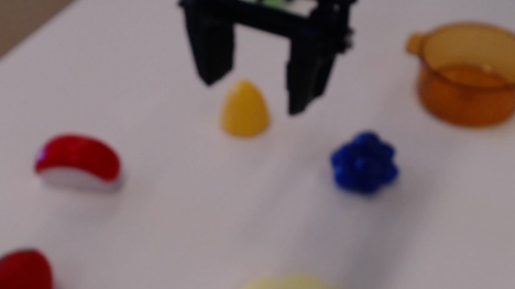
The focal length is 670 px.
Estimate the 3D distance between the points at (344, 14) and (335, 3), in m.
0.009
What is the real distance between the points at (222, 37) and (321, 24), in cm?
7.2
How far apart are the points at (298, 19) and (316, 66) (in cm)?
2.6
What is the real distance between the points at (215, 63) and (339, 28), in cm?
8.3
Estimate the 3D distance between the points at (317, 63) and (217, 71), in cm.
7.4
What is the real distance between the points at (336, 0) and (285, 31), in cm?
3.6
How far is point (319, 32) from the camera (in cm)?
31.5
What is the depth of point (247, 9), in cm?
34.1
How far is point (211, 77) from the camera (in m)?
0.377
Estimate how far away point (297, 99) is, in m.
0.344
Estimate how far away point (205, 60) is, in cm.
36.6
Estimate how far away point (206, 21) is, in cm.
35.2
